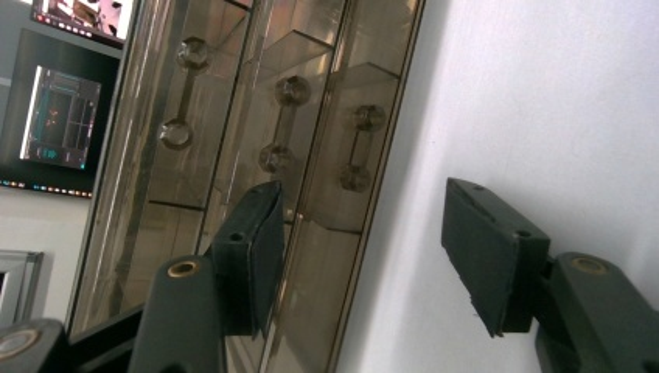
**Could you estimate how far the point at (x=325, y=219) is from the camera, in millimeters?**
143 mm

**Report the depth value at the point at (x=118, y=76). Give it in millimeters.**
103 mm

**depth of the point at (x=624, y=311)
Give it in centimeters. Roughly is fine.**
5 cm

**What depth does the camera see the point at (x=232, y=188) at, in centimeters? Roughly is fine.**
12 cm

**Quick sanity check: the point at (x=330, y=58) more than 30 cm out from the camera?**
No

